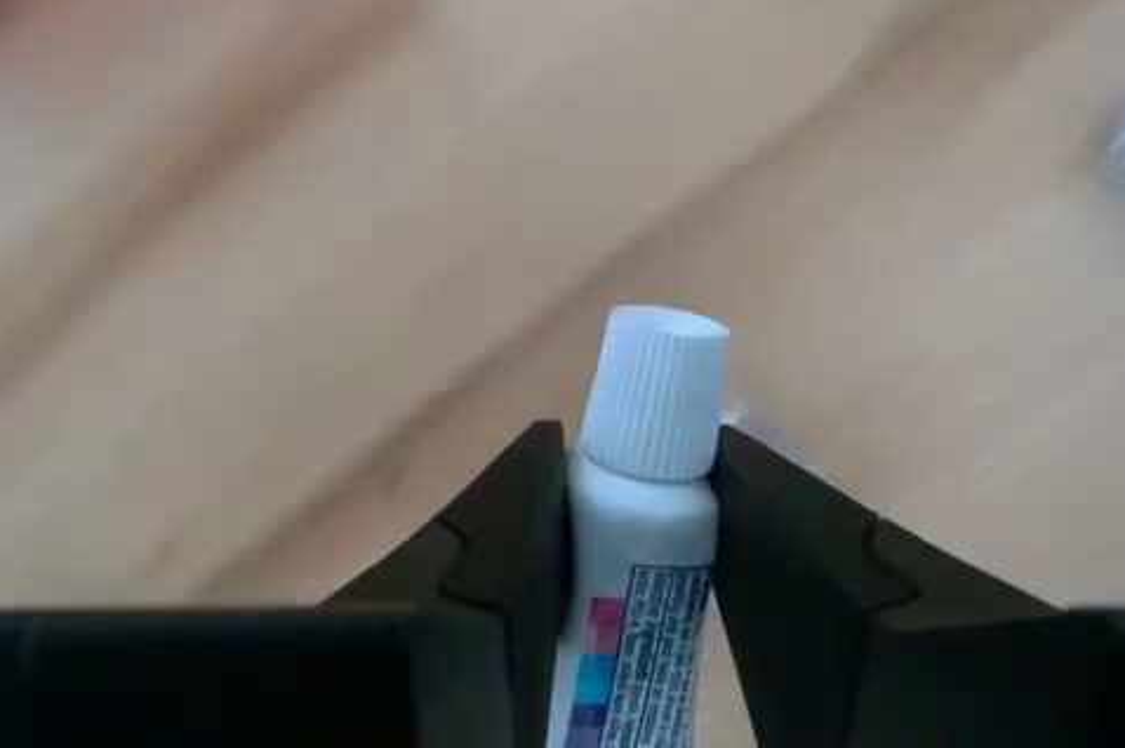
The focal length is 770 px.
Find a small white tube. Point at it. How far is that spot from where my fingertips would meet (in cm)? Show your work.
Where the fingertips would meet: pixel (637, 465), depth: about 11.0 cm
Small white tube: pixel (646, 450), depth: about 9.0 cm
Forward = object depth - fingertip depth = 9.0 - 11.0 = -2.0 cm
Right of the fingertips: about -0.1 cm
Down from the fingertips: about -0.5 cm
Total distance = sqrt(forward^2 + right^2 + down^2) = sqrt((-2.0)^2 + (-0.1)^2 + (-0.5)^2) = 2.1 cm
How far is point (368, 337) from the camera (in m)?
0.17
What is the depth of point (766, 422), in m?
0.17
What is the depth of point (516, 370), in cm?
17.0
